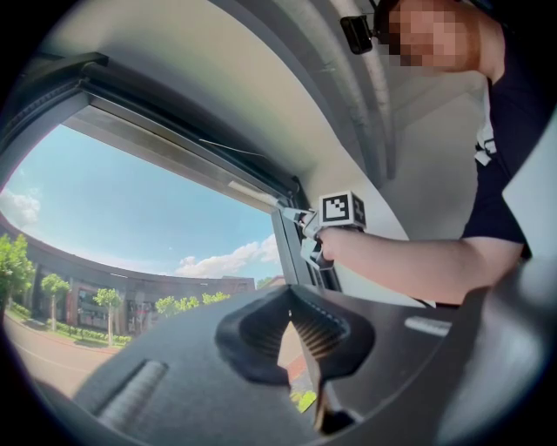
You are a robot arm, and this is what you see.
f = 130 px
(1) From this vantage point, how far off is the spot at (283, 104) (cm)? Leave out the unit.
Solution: 34.0
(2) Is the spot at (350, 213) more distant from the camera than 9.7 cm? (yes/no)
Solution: Yes.
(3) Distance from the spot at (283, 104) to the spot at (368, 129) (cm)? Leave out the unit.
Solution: 65.4
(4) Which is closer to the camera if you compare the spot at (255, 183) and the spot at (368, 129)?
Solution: spot at (255, 183)
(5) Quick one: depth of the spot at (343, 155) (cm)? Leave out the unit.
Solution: 49.6
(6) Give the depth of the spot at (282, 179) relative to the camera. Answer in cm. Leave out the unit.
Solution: 49.8
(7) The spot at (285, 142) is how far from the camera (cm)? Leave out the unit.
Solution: 46.2
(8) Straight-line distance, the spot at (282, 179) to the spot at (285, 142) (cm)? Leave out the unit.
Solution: 14.7
